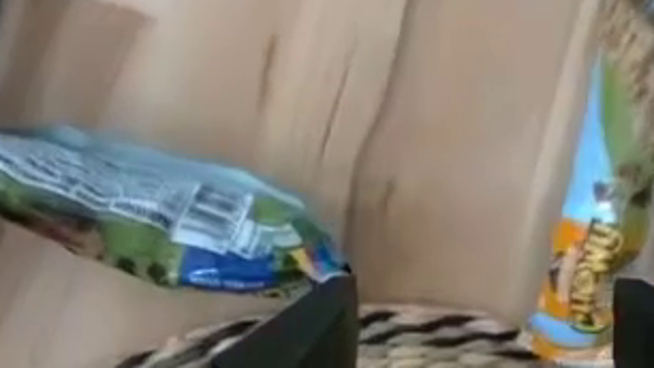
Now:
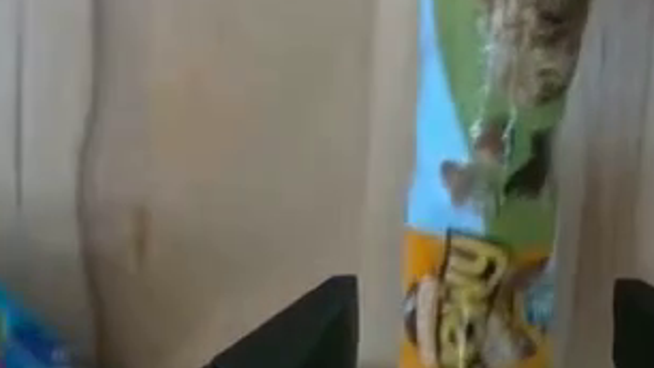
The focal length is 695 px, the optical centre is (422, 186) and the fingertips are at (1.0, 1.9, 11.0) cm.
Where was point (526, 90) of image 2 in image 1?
[649, 149]
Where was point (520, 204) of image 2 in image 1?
[635, 210]
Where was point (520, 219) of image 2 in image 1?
[633, 219]
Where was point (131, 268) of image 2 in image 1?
[376, 218]
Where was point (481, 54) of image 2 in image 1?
[628, 125]
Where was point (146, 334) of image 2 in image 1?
[373, 263]
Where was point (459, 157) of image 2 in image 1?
[605, 179]
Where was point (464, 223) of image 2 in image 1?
[603, 216]
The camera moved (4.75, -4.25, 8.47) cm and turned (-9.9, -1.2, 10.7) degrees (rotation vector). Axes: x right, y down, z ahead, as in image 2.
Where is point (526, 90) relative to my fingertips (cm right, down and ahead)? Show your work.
Match in image 1: (649, 149)
Lens distortion: small
Without the rotation = (649, 149) rotated by (9.9, 1.2, -10.7) degrees = (650, -19)
Shift in x = 650 - 526 = 124 px
Pixels from centre = 650 - 422 = 228 px
Depth = (focal length × move right - pixels from centre × move ahead) / shift = (695 × 4.75 - 228 × 8.47) / 124 = (3301.25 - 1931.16) / 124 = 1370.09 / 124 = 11.0 cm
Right of the camera = (x - centre x) × depth / focal length = (526 - 422) × 11.0 / 695 = 1.6 cm
Down from the camera = (y - centre y) × depth / focal length = (90 - 186) × 11.0 / 695 = -1.5 cm
Offset = (right, down, depth) - fingertips = (1.6, -1.5, 11.0) - (1.0, 1.9, 11.0) = (0.6, -3.4, 0.0) cm
Would closing now pinch that exact spot? no
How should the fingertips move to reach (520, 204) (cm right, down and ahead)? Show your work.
Match in image 1: (635, 210)
Lens distortion: small
Without the rotation = (635, 210) rotated by (9.9, 1.2, -10.7) degrees = (644, 47)
Shift in y = 47 - 204 = -157 px
Pixels from centre = 47 - 186 = -139 px
Depth = (focal length × move down - pixels from centre × move ahead) / shift = (695 × (-4.25) - (-139) × 8.47) / (-157) = (-2953.75 - (-1177.33)) / (-157) = -1776.42 / (-157) = 11.3 cm
Right of the camera = (x - centre x) × depth / focal length = (520 - 422) × 11.3 / 695 = 1.6 cm
Down from the camera = (y - centre y) × depth / focal length = (204 - 186) × 11.3 / 695 = 0.3 cm
Offset = (right, down, depth) - fingertips = (1.6, 0.3, 11.3) - (1.0, 1.9, 11.0) = (0.6, -1.6, 0.3) cm
Would closing now pinch that exact spot? maybe
